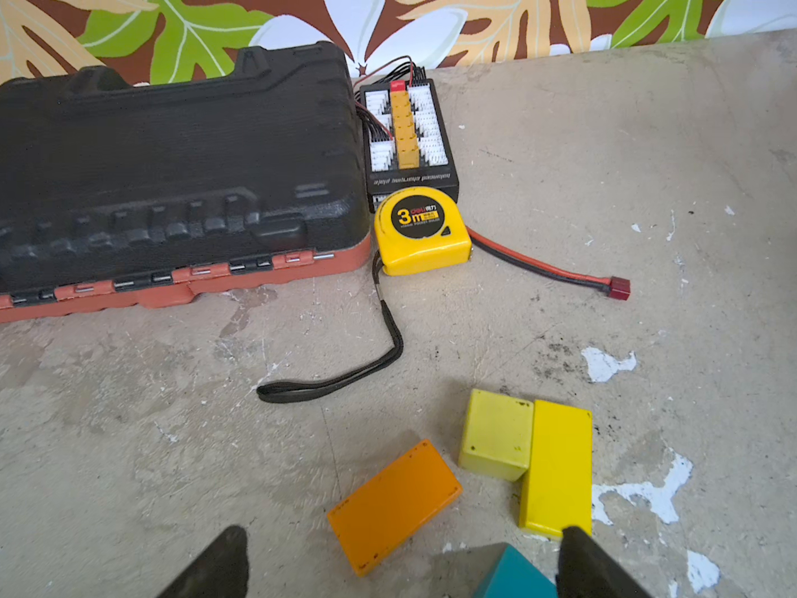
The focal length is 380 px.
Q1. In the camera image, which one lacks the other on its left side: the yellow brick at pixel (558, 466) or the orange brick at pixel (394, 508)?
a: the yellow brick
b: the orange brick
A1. b

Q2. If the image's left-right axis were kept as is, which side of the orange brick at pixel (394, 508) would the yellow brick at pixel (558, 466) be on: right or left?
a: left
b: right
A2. b

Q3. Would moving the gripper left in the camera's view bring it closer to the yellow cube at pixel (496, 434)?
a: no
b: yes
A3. a

